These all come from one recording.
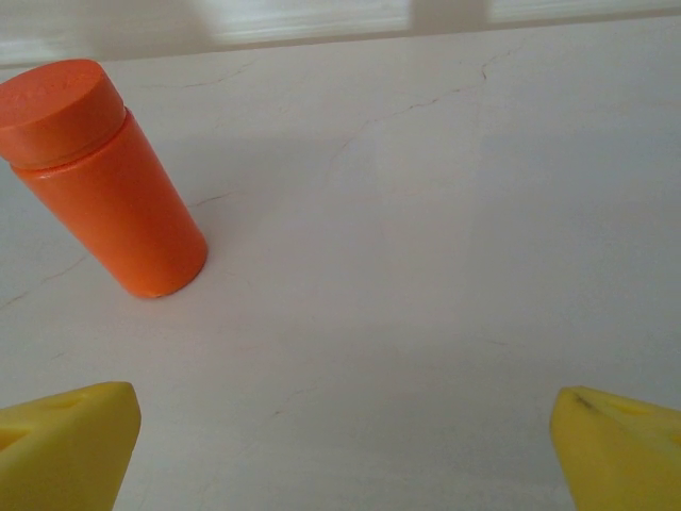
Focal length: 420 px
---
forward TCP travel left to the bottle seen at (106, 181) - 10 cm
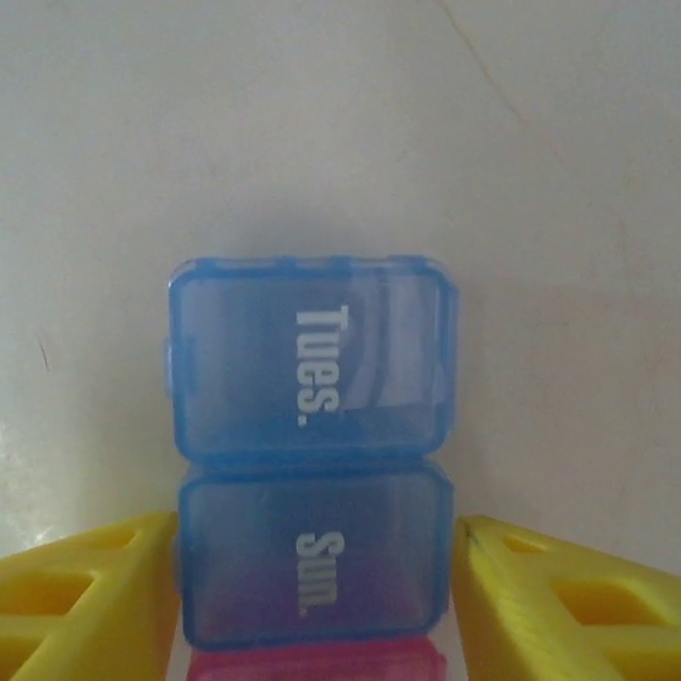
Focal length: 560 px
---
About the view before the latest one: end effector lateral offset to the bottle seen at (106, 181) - 10 cm left
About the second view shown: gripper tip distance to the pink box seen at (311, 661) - 2 cm
